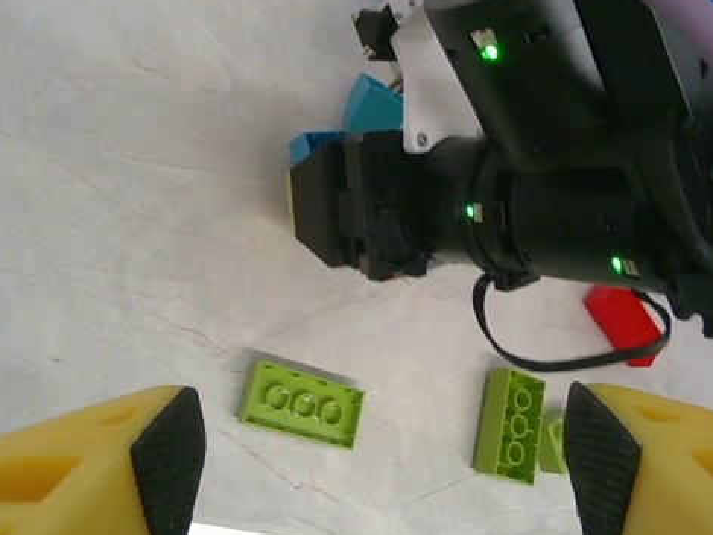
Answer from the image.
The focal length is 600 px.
Q1. Width of the long green lego seen at (291, 402) greater than 0.06 m?
1. No
2. Yes
A1. 1.

Q2. Checking: how far is the long green lego seen at (291, 402) from my camera right now?
1. 0.308 m
2. 0.046 m
3. 0.087 m
4. 0.164 m
A2. 1.

